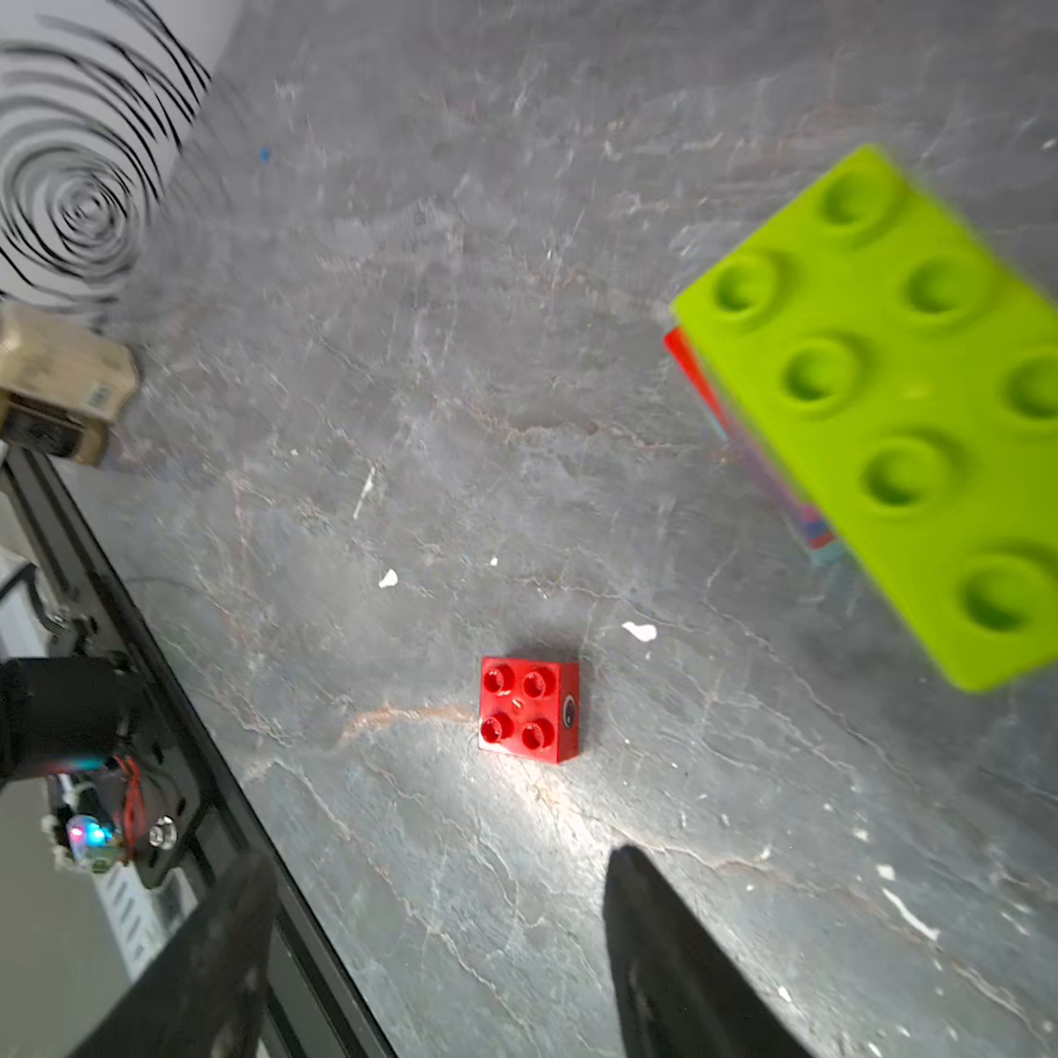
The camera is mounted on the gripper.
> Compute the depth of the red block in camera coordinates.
~207 millimeters
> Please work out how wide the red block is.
~35 millimeters
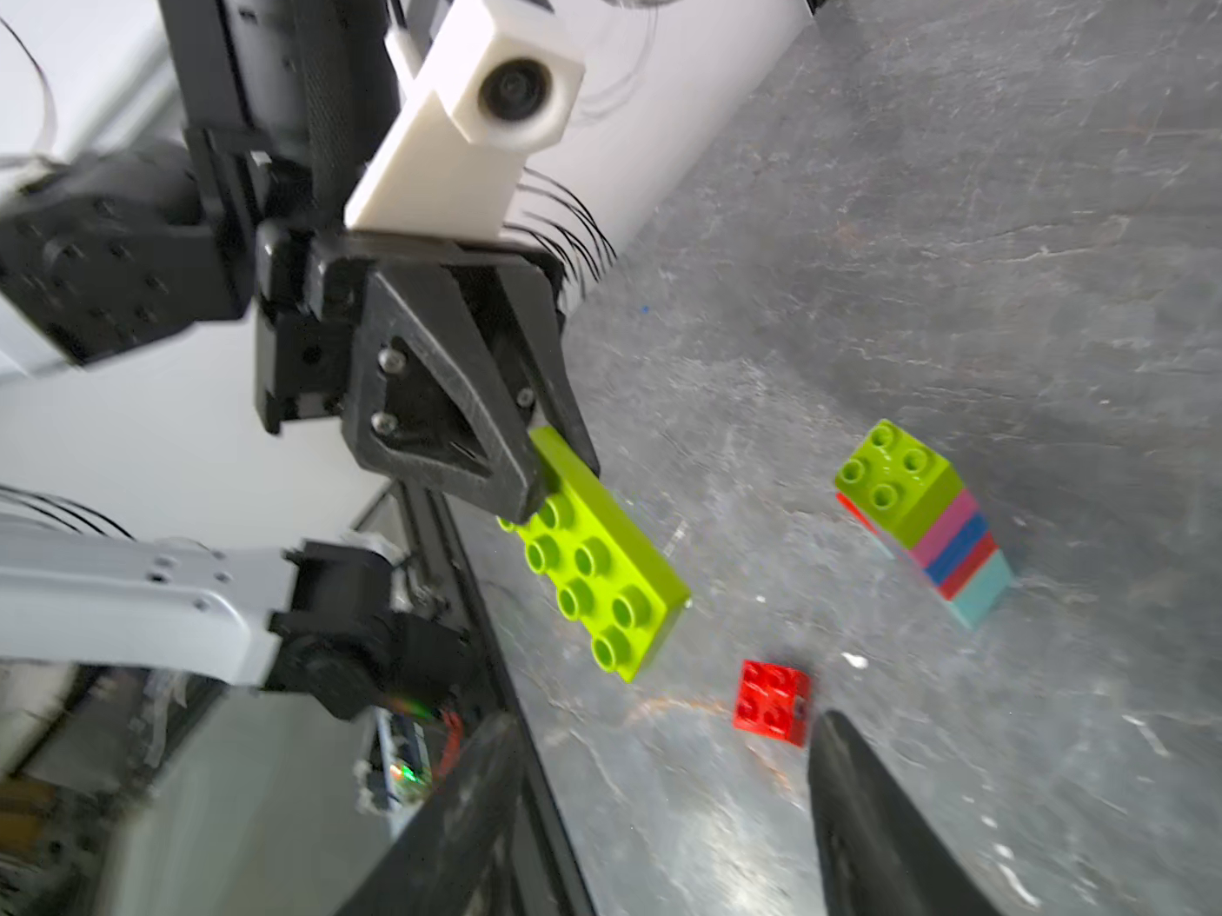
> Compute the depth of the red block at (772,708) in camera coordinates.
~291 millimeters
